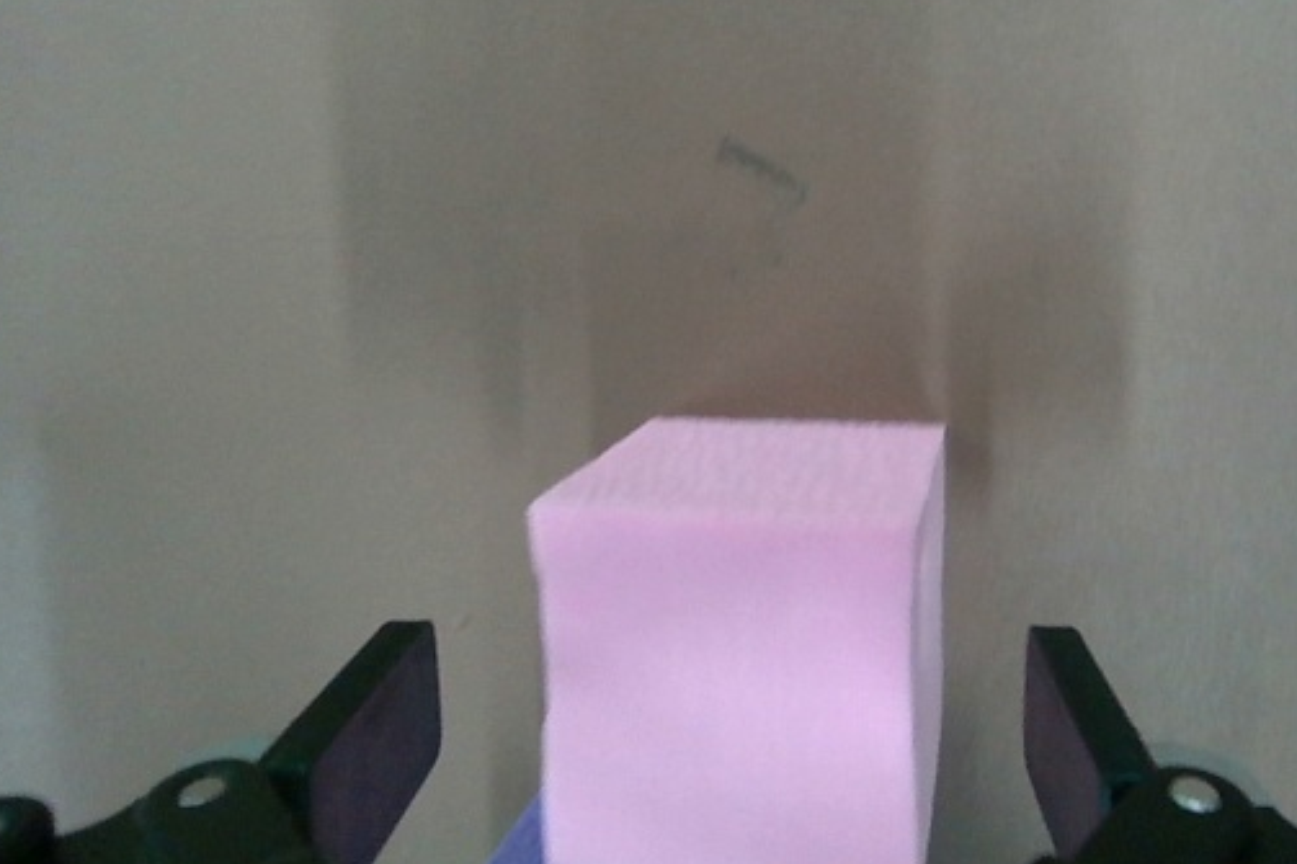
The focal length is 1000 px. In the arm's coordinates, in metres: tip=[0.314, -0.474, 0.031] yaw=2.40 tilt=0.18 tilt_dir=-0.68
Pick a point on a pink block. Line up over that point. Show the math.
Pink block: at (738, 666)
Going straight down, the gripper lands at: (732, 683)
Error right in the picture ≈ 0.006 m
Error up in the picture ≈ 0.012 m
Picture right, in the arm's axes = (cos(yaw), sin(yaw)) = (cos(2.40), sin(2.40)) = (-0.737, 0.675)
Picture up, in the arm's axes = (-sin(yaw), cos(yaw)) = (-0.675, -0.737)
Move = error right × picture right + error up × picture up = 0.006 × (-0.737, 0.675) + 0.012 × (-0.675, -0.737) = (-0.013, -0.005) m
Goal = tip + move = (0.314, -0.474) + (-0.013, -0.005) = (0.301, -0.479) m
Distance to move = √((-0.013)² + (-0.005)²) = 0.014 m
Lined up to begin with (within 0.02 m)? 0.014 < 0.02, so yes
